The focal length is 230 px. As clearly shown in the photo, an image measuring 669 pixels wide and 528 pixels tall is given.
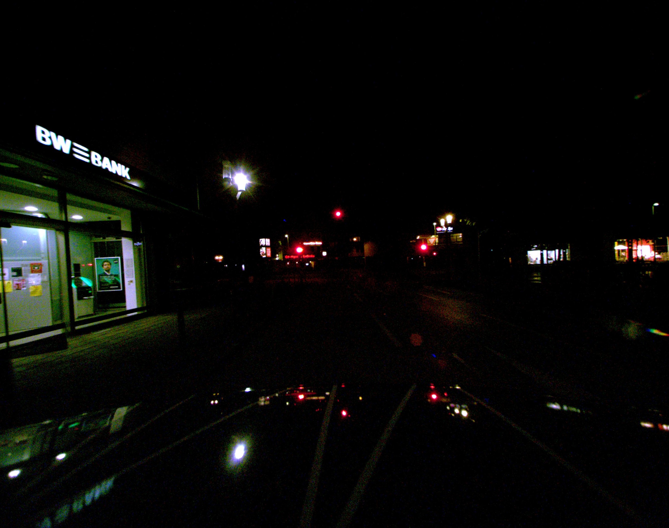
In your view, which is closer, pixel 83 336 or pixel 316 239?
pixel 83 336

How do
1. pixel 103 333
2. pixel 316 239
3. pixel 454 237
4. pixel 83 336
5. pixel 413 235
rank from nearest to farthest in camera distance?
pixel 83 336, pixel 103 333, pixel 454 237, pixel 413 235, pixel 316 239

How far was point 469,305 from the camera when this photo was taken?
8.59 meters

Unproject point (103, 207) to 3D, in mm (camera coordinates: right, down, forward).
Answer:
(-6391, -1636, 6469)

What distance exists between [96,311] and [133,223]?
13.4 feet

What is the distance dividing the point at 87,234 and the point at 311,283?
53.0 ft

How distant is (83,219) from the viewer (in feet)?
23.7

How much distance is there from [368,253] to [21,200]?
60251 millimetres

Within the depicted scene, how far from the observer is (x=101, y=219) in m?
7.41

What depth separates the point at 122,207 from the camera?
6679mm

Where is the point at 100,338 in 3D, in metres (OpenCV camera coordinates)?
(-5.78, 1.77, 5.77)

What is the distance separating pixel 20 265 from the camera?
254 inches

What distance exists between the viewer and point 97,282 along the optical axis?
27.7 feet

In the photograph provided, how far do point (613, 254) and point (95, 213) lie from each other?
190 feet

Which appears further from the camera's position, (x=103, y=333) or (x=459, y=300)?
(x=459, y=300)

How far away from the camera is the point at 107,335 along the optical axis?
605cm

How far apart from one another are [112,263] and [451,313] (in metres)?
11.9

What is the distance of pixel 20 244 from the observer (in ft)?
21.2

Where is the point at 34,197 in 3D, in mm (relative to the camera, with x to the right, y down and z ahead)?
(-7024, -1603, 5470)

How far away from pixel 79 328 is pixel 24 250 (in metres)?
3.17

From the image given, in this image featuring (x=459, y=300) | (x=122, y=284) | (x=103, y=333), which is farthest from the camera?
(x=459, y=300)

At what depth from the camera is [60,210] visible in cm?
541
